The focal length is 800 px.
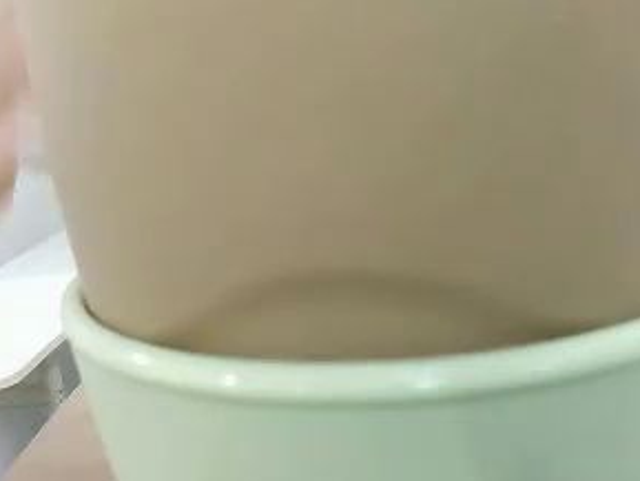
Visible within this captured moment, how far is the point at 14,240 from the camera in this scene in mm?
2548

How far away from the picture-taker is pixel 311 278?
0.202 ft

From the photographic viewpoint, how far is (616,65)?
56mm

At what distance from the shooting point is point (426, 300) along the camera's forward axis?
2.38 inches

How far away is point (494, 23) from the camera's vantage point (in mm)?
54

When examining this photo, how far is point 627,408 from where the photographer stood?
61mm

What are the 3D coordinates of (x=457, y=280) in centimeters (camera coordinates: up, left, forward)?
(-0.3, -1.0, 6.0)

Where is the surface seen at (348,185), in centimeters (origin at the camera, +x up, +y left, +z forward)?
(0.4, -0.2, 5.9)

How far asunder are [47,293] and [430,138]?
58.92 inches

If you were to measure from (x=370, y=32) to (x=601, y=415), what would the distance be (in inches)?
1.36

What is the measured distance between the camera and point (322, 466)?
6.3 cm

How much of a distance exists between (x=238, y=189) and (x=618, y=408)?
0.04 metres

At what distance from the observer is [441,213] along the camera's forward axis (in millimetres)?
58

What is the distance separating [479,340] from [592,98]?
0.02 metres

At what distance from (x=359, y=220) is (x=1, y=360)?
3.869 ft

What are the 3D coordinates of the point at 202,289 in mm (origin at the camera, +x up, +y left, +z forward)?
(-4, 10, 65)

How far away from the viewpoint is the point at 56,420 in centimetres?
85.4
